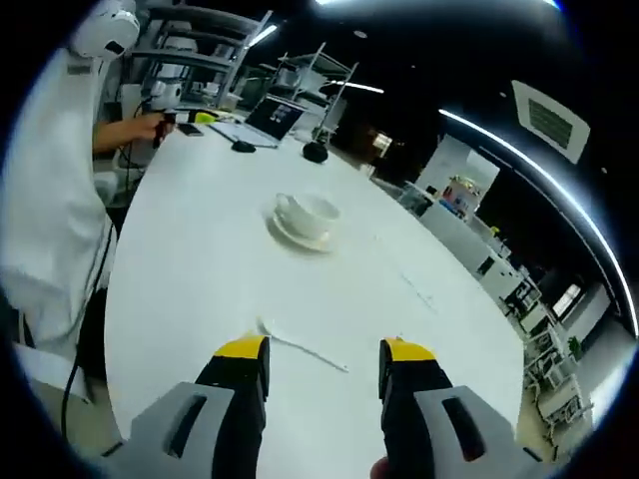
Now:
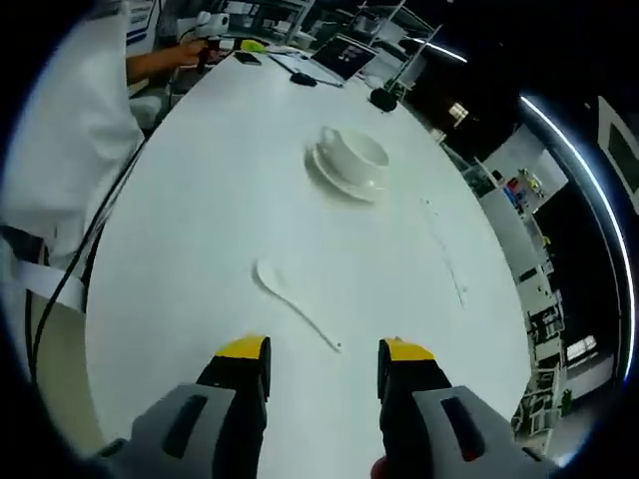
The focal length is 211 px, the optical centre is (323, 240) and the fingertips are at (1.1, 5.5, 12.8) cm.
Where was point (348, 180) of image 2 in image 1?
[307, 235]
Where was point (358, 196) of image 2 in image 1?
[319, 247]
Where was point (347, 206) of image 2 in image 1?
[311, 258]
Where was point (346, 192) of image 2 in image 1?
[308, 246]
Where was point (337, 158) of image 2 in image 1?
[295, 219]
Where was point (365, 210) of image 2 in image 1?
[327, 258]
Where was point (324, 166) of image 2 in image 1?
[285, 227]
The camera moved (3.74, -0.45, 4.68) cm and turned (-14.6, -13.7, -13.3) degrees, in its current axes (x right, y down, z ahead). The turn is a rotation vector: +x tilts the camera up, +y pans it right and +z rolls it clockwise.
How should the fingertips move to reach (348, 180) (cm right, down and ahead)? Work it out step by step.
Match in image 1: (307, 235)
Lens distortion: small
Corrected for the turn = (307, 235) rotated by (14.6, 13.7, 13.3) degrees = (366, 182)
Shift in x = 366 - 348 = 18 px
Pixels from centre = 366 - 323 = 43 px
Depth = (focal length * move right - pixels from centre * move ahead) / shift = (211 * 3.74 - 43 * 4.68) / 18 = (789.14 - 201.24) / 18 = 587.9 / 18 = 32.7 cm
Right of the camera ≈ 4.1 cm
Down from the camera ≈ -9.8 cm
Offset = (right, down, depth) - fingertips = (4.1, -9.8, 32.7) - (1.1, 5.5, 12.8) = (3.0, -15.3, 19.9) cm
Between the fingers? no
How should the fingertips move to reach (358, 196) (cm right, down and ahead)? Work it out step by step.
Match in image 1: (319, 247)
Lens distortion: small
Corrected for the turn = (319, 247) rotated by (14.6, 13.7, 13.3) degrees = (375, 197)
Shift in x = 375 - 358 = 17 px
Pixels from centre = 375 - 323 = 52 px
Depth = (focal length * move right - pixels from centre * move ahead) / shift = (211 * 3.74 - 52 * 4.68) / 17 = (789.14 - 243.36) / 17 = 545.78 / 17 = 32.1 cm
Right of the camera ≈ 5.6 cm
Down from the camera ≈ -7.0 cm
Offset = (right, down, depth) - fingertips = (5.6, -7.0, 32.1) - (1.1, 5.5, 12.8) = (4.5, -12.5, 19.3) cm
Between the fingers? no
